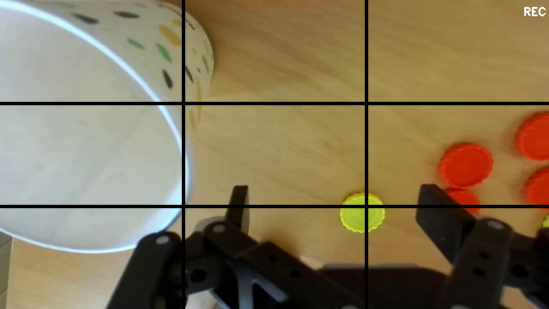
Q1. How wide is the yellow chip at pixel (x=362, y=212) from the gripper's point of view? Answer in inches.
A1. The yellow chip at pixel (x=362, y=212) has a width of 1.3 inches.

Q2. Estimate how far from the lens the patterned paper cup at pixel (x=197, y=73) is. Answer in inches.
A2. Along the camera's viewing axis, the patterned paper cup at pixel (x=197, y=73) is 5.4 inches out.

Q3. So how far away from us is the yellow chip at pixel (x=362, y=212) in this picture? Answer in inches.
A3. The yellow chip at pixel (x=362, y=212) has a depth from the camera of 8.9 inches.

